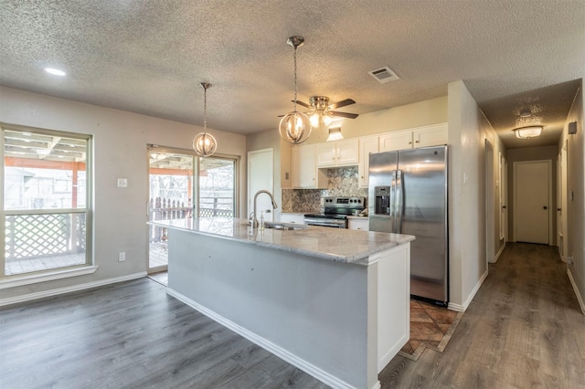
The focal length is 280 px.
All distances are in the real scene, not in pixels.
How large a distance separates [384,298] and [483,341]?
122 centimetres

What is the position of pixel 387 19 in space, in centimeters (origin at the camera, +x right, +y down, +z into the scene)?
(65, -120, 195)

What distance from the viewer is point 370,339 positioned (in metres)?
1.71

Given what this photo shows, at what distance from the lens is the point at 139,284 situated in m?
3.89

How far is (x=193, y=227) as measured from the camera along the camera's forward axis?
2.64 m

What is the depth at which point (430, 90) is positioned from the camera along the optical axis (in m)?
3.25

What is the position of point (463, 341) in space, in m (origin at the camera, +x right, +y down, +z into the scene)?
(1.42, 1.22, 2.36)

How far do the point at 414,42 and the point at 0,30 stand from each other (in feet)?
10.2

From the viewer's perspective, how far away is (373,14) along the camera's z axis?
6.20 feet

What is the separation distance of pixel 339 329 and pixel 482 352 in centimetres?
129

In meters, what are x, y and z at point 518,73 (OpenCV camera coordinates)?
(2.20, -1.18, 2.77)

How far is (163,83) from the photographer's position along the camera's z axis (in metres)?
3.06

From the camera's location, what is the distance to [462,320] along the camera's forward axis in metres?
2.77

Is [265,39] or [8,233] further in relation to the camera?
[8,233]

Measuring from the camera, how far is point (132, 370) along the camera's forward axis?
200 centimetres

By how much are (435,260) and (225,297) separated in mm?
2245

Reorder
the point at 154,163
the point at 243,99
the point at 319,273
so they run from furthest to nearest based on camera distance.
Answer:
the point at 154,163 > the point at 243,99 > the point at 319,273

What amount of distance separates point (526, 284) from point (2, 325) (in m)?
5.97

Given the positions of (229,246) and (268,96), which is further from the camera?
(268,96)

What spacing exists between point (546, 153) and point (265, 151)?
652 centimetres

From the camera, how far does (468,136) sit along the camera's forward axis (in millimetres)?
3252

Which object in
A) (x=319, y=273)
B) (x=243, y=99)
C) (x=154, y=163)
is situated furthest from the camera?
(x=154, y=163)
